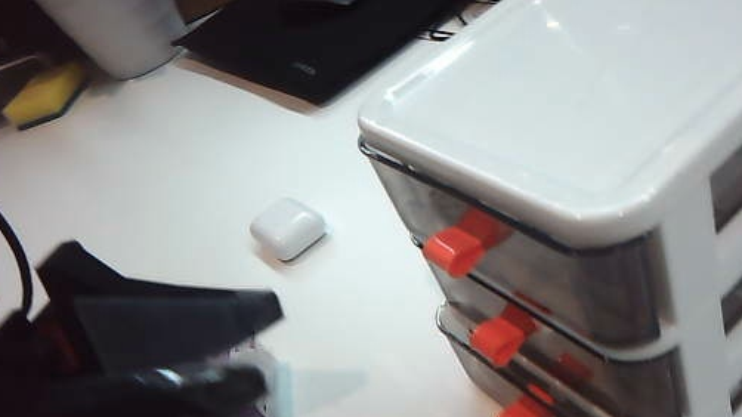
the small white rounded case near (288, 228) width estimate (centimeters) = 4
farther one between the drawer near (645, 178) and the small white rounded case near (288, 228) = small white rounded case
